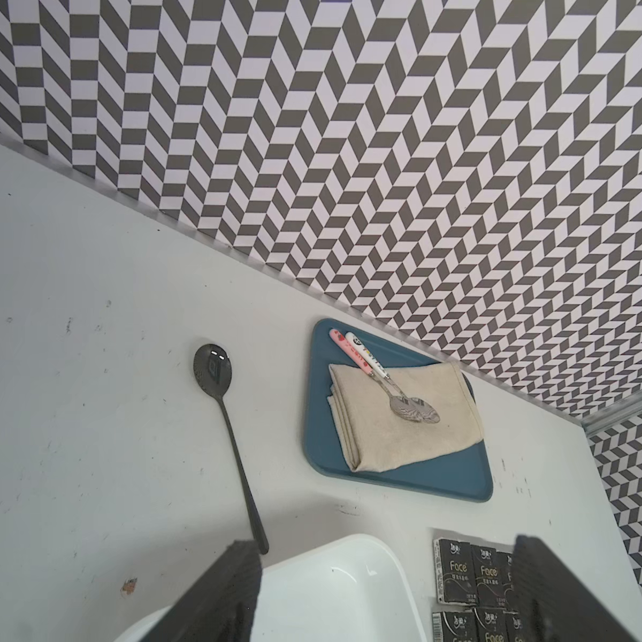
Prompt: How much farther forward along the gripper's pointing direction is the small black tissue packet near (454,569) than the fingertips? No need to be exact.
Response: Close to 20 cm.

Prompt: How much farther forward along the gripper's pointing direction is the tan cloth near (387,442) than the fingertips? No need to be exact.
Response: Close to 30 cm.

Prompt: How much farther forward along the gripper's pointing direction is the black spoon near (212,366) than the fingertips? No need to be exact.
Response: Close to 28 cm.

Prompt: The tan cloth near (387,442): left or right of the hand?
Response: Should be right.

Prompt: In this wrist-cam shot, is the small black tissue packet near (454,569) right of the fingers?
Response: yes

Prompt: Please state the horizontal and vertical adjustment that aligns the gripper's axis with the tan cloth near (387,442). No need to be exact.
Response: The sideways and vertical offset from the gripper's axis to the tan cloth near (387,442) is 3 cm to the right and 24 cm down.

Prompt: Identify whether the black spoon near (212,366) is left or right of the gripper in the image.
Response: I'd say left.

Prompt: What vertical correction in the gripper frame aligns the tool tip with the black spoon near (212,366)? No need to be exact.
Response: The gripper's vertical error to the black spoon near (212,366), expressed in its own frame, is 12 cm down.

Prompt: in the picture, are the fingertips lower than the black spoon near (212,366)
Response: Yes.

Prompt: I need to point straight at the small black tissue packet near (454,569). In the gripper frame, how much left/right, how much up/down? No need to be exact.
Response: Move the gripper 11 cm to the right and 34 cm down.

